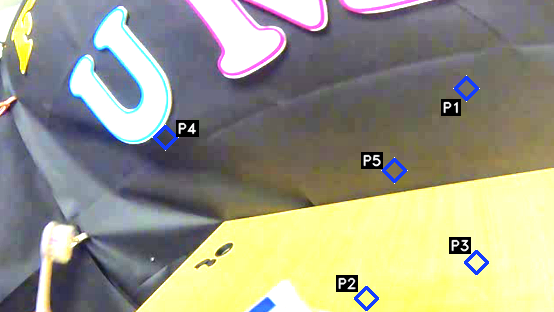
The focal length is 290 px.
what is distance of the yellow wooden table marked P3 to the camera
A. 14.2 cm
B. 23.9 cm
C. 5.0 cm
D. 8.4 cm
B
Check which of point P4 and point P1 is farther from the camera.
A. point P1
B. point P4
B
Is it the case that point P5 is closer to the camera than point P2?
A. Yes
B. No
B
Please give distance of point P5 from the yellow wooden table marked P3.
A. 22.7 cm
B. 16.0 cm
A
